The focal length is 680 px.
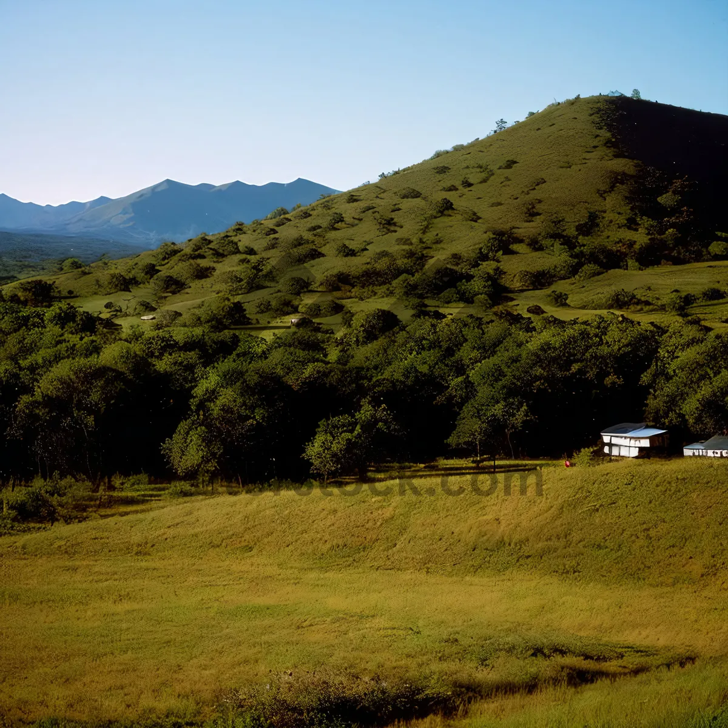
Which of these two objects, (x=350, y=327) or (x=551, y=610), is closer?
(x=551, y=610)

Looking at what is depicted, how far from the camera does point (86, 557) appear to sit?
34.8m

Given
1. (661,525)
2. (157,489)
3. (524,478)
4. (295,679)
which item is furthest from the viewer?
(157,489)

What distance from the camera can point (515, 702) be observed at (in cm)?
1873

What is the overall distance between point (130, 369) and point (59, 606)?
31.5 meters

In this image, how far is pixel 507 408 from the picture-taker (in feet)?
164

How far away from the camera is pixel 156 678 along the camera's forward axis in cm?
2008

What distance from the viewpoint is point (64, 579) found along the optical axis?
31.4 metres

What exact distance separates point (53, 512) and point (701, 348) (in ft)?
164

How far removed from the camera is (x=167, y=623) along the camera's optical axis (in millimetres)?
25625

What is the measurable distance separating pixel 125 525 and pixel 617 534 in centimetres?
2655

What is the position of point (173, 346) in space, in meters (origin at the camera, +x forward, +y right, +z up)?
(68.81, -19.23, 1.80)

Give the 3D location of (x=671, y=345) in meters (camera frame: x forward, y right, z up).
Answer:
(61.19, 27.53, 1.66)

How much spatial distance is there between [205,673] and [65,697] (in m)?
3.79

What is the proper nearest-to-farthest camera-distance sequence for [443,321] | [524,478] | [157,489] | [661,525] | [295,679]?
[295,679] → [661,525] → [524,478] → [157,489] → [443,321]

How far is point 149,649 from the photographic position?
22734mm

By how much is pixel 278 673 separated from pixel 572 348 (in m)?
46.7

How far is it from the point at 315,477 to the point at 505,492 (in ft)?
54.4

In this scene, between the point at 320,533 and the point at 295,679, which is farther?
the point at 320,533

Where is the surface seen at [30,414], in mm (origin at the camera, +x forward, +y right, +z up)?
(50406, -24606, -3739)

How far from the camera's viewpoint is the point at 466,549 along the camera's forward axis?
110 ft

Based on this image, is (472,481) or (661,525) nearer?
(661,525)

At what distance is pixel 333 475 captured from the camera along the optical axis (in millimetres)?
48375
